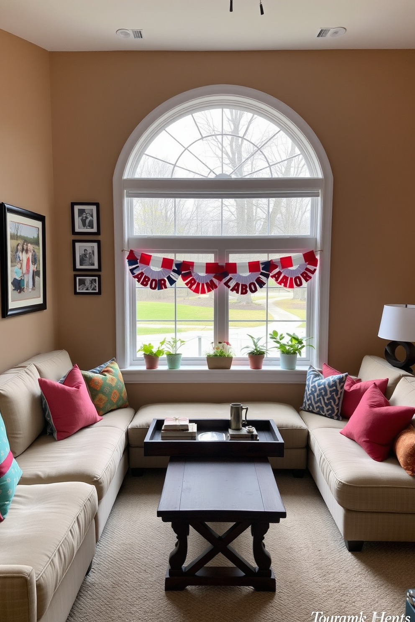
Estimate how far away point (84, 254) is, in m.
3.791
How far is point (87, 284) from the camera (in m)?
3.820
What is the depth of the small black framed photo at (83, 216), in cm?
376.4
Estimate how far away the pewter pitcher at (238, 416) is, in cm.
280.5
